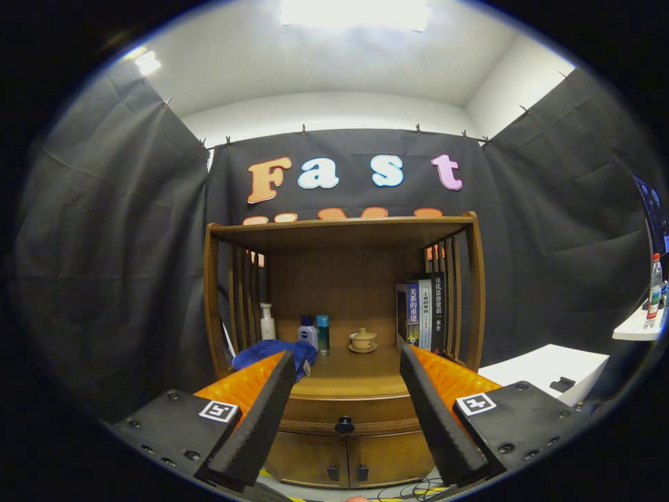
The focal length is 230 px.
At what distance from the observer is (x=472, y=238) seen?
1.384ft

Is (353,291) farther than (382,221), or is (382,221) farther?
(353,291)

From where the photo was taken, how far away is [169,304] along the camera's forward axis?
85.3cm

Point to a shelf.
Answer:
(640, 327)

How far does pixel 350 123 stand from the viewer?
1499 mm

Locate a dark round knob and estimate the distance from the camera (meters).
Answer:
[344,424], 0.334 meters

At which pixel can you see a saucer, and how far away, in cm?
[363, 350], 63.1 cm

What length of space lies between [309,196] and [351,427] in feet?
4.061

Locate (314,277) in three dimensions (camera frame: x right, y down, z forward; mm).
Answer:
(-68, 104, 769)

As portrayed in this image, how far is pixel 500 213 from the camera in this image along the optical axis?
1.226 metres

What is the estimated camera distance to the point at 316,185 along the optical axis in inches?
51.05

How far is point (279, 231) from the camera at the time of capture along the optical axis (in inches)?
18.31

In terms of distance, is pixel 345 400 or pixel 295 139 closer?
pixel 345 400

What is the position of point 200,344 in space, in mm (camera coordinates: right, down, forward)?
(-719, 555, 958)

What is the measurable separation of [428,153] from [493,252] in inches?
34.29

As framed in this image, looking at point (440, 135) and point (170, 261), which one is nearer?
point (170, 261)

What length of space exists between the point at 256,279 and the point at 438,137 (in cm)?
166.9

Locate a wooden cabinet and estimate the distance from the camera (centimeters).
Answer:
(345, 306), 74.6 centimeters

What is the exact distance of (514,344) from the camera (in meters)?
1.016

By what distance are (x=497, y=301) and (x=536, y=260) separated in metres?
0.403

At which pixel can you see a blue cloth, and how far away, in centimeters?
(258,353), 49.3 centimeters

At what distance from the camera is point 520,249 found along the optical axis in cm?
110.5

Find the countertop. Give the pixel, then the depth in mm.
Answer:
(353, 380), 447 mm
